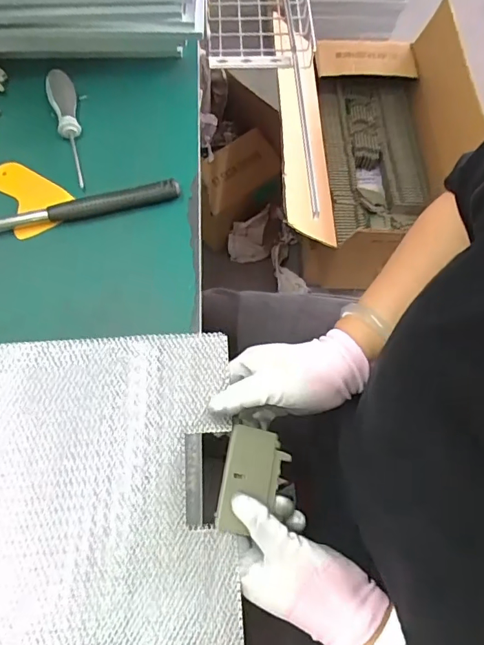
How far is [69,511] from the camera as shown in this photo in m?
0.37

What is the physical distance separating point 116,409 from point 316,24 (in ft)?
5.19

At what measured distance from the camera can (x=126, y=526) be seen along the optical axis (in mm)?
372

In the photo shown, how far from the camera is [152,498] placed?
382mm

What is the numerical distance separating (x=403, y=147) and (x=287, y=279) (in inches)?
16.59

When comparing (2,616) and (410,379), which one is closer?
(410,379)

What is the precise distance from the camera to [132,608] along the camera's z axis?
0.35 meters

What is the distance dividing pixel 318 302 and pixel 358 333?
0.752 ft

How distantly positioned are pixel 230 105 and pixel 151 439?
3.517 ft

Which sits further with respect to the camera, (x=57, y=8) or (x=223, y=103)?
(x=223, y=103)

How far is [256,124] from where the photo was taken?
49.45 inches

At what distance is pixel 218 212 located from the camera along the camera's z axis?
120.0 centimetres

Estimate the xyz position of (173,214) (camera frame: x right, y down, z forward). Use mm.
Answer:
(-70, -112, 486)

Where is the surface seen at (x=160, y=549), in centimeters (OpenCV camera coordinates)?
(-6.3, 17.5, 36.8)

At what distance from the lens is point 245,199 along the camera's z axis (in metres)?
1.24

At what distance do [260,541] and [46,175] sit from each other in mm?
424

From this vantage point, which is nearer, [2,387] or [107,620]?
[107,620]

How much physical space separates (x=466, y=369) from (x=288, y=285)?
97.2 centimetres

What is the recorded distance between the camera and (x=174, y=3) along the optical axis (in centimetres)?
48.6

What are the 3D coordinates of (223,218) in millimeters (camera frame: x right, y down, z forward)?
(-46, -267, 1214)

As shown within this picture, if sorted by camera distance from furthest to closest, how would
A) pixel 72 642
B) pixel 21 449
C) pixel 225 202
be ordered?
pixel 225 202, pixel 21 449, pixel 72 642

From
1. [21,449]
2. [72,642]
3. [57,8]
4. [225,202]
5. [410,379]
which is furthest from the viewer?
[225,202]

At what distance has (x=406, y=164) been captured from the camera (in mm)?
1136
